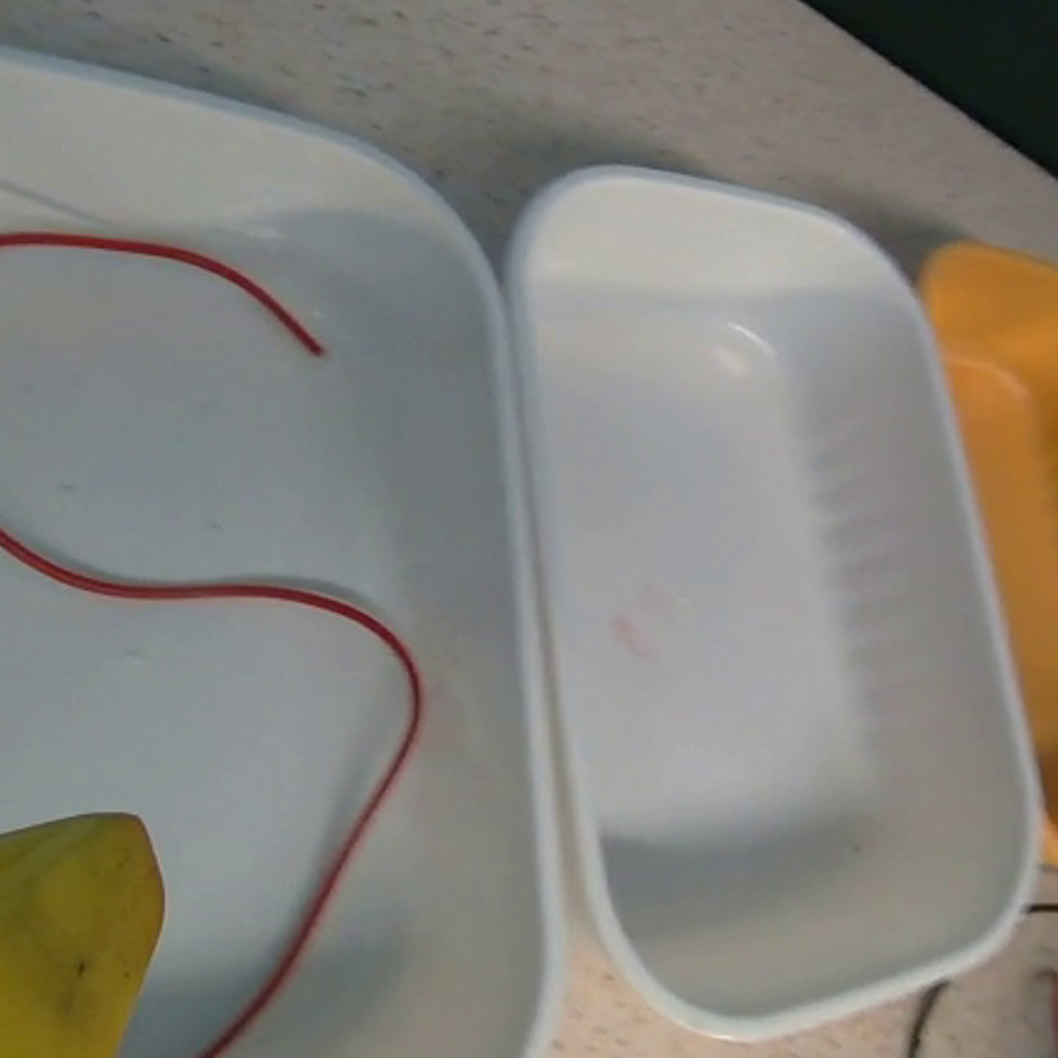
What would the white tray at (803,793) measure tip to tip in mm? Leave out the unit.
243
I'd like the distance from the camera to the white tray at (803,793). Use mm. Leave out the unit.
335
